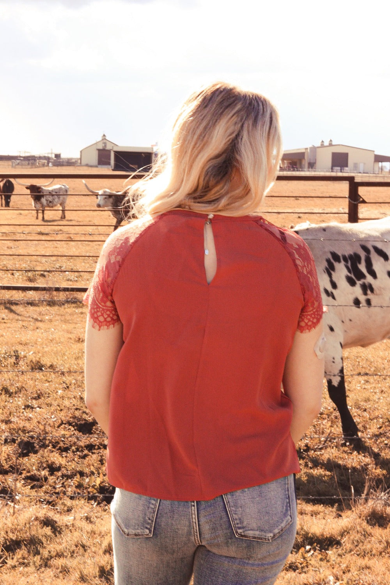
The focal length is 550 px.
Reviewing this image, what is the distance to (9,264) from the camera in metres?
12.0

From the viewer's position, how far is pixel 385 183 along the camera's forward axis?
496cm

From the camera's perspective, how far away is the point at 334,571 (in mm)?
2775

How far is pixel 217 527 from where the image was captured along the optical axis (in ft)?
4.03

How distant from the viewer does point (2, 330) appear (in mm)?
7195

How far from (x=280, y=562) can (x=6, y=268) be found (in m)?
11.3

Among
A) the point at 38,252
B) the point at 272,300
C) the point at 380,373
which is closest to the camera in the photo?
the point at 272,300

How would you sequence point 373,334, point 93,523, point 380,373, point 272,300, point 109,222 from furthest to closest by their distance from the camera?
point 109,222 → point 380,373 → point 373,334 → point 93,523 → point 272,300

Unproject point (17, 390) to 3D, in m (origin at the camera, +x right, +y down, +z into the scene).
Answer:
(-1.62, 0.90, 5.05)

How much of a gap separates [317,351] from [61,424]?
3.44 metres

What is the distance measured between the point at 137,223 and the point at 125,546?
76cm

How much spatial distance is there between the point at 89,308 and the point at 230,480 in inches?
20.6

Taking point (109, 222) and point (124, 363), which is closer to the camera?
point (124, 363)

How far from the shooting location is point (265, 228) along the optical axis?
1.29 m

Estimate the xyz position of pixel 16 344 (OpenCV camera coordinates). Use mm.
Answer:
(-2116, 611, 6527)

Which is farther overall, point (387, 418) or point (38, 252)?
point (38, 252)

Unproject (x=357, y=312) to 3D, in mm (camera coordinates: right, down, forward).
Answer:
(1292, 163, 4379)

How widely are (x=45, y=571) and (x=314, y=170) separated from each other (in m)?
77.5

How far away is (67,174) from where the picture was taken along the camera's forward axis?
4.48m

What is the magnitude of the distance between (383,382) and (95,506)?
3.30 metres

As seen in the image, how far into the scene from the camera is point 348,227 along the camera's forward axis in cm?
448

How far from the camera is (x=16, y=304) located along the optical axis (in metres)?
8.71

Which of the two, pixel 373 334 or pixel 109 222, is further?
pixel 109 222
